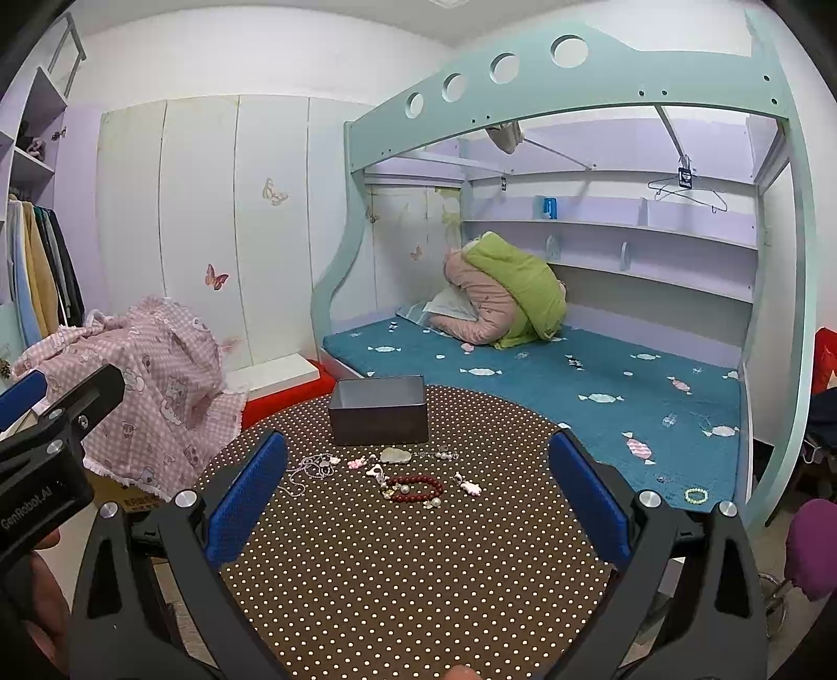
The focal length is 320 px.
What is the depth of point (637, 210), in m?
1.272
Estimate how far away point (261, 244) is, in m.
1.452
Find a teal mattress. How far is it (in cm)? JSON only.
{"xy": [652, 414], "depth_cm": 87.3}
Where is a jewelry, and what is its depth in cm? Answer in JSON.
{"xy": [396, 485], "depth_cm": 38.5}
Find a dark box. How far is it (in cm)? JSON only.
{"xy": [370, 409], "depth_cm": 44.5}
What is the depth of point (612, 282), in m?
1.507
